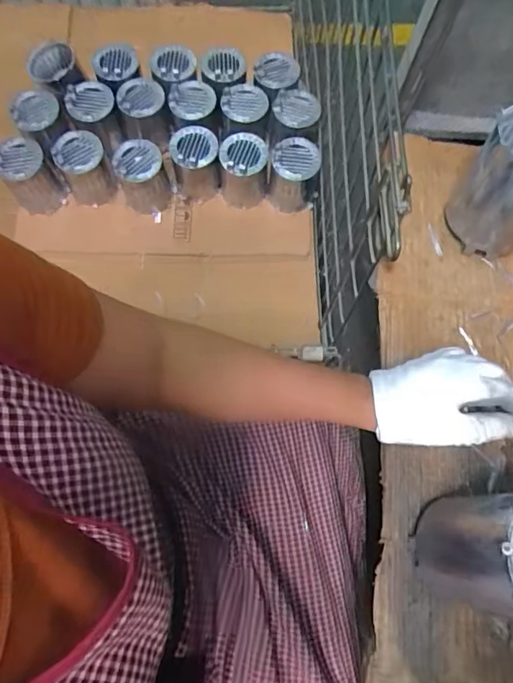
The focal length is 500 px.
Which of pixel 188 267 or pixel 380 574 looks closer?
pixel 380 574

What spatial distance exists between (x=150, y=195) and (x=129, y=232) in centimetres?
10.1

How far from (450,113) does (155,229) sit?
1.873 feet

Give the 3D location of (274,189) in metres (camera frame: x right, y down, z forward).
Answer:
(0.033, -0.277, 0.911)

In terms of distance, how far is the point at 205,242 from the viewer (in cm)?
96.4

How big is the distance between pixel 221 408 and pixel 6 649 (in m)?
0.249

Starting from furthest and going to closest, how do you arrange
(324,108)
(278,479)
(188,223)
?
(188,223)
(324,108)
(278,479)

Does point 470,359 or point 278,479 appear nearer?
point 470,359

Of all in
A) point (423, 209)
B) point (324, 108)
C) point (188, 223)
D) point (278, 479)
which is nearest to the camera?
point (423, 209)

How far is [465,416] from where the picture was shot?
420 mm

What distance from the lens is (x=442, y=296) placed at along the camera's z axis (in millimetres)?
521

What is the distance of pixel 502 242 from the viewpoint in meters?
0.516

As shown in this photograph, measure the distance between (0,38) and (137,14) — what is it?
359mm

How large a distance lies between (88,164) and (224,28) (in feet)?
2.516

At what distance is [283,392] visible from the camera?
1.482ft

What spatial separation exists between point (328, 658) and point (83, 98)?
958mm

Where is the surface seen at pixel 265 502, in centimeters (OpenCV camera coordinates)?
(1.1, 19.1, 60.1)

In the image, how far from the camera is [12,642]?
0.777ft

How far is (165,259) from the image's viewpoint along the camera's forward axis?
974 mm

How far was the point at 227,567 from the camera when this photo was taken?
1.838 feet

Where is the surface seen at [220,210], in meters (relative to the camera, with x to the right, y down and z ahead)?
(-0.070, -0.257, 0.979)

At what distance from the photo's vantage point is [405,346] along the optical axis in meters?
0.501

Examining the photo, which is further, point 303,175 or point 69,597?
point 303,175
